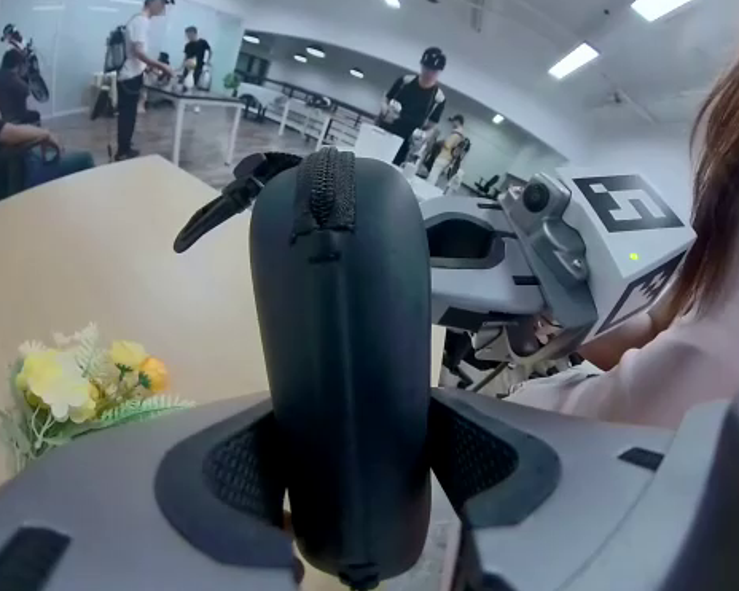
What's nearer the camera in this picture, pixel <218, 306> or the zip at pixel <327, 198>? zip at pixel <327, 198>
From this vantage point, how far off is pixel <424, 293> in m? 0.082
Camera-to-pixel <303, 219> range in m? 0.069
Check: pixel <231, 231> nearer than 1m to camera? Yes.
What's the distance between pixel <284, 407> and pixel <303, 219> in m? 0.066
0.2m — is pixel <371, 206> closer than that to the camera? Yes.
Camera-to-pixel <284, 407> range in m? 0.081
